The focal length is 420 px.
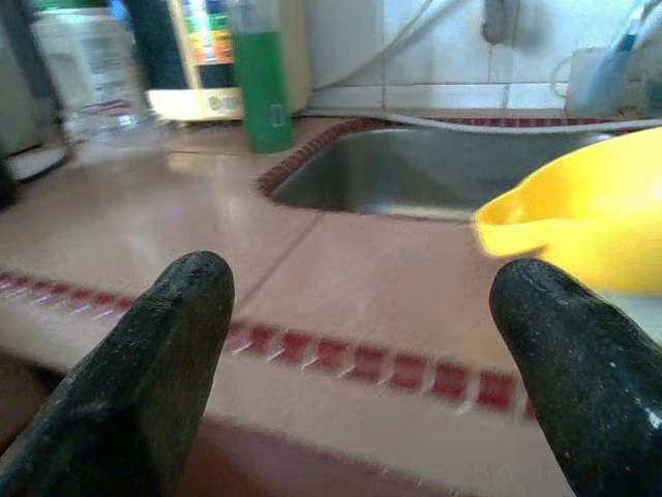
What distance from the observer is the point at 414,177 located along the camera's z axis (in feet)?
2.054

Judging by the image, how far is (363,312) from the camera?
0.230m

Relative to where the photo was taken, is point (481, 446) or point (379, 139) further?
point (379, 139)

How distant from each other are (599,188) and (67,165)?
577 mm

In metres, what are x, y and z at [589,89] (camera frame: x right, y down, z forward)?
(0.325, -0.199, 0.527)

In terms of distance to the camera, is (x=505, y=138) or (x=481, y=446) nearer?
(x=481, y=446)

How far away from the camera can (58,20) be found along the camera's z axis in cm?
58.6

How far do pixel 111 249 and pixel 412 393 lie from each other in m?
0.253

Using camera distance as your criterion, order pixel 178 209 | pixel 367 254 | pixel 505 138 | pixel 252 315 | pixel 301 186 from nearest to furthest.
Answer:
pixel 252 315, pixel 367 254, pixel 178 209, pixel 301 186, pixel 505 138

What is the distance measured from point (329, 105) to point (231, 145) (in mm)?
227

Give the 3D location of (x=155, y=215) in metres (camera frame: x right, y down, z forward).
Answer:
(-0.159, -0.027, 0.368)

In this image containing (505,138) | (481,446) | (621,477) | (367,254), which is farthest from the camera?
(505,138)

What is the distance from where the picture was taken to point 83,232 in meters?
0.351

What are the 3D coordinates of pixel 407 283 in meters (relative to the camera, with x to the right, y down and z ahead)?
(0.044, 0.022, 0.250)

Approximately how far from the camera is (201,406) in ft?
0.275

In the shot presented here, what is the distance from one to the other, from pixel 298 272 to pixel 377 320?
70mm

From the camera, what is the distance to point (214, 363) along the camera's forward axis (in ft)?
0.303

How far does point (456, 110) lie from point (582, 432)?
0.633 m

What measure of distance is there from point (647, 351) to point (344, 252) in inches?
8.98

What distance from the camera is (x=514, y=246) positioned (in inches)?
7.98

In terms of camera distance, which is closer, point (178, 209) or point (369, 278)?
point (369, 278)

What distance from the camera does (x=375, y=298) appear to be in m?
0.239

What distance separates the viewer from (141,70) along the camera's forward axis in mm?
614
